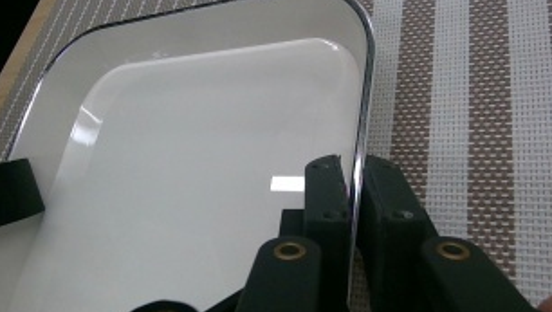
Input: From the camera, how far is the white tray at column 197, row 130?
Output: around 14.8 cm
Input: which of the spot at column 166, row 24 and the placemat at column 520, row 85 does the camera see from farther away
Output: the spot at column 166, row 24
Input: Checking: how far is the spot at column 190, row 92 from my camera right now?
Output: around 16.3 cm
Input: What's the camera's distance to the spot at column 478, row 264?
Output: around 5.9 cm
